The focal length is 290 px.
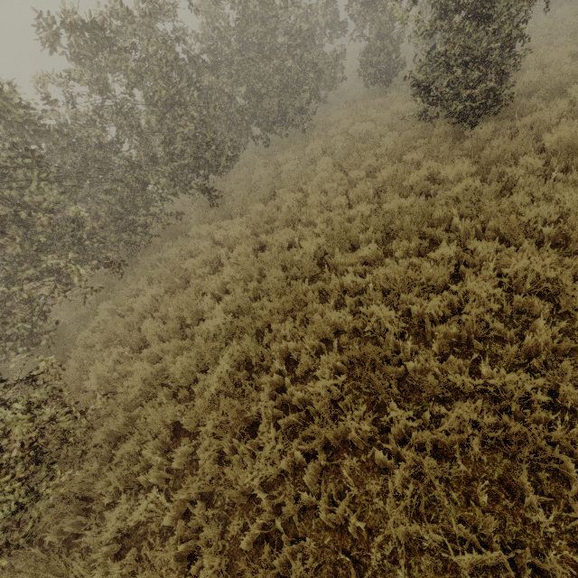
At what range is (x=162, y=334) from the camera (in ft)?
20.6

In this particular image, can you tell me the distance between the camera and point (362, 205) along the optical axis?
22.7 ft

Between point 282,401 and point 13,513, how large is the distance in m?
3.17

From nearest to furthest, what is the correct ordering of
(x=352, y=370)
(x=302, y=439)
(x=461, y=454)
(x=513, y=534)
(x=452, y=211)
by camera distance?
(x=513, y=534), (x=461, y=454), (x=302, y=439), (x=352, y=370), (x=452, y=211)

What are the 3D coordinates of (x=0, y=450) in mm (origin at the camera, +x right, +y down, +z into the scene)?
(-3387, 1892, 3393)

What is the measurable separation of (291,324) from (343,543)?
115 inches

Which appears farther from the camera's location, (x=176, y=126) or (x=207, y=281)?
(x=176, y=126)

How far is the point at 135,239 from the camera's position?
31.9 ft

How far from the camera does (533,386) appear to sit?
3156 millimetres

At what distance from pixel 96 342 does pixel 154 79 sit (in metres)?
7.01

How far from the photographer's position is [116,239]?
930cm

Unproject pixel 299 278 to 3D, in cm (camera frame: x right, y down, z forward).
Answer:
(24, -24, 660)

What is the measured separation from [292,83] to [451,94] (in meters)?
7.00

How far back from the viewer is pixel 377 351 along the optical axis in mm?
3988

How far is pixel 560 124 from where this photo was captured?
23.1 ft

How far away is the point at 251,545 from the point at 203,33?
48.7 ft

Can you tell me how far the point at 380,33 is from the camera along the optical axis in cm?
1279

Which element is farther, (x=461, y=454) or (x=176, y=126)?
(x=176, y=126)

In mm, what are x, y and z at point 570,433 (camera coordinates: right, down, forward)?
(2905, 1497, 2984)

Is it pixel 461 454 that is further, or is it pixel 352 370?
pixel 352 370

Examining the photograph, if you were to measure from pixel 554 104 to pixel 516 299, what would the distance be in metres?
7.11

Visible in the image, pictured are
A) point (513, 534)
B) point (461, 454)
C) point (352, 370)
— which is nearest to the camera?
point (513, 534)

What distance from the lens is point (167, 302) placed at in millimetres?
7094
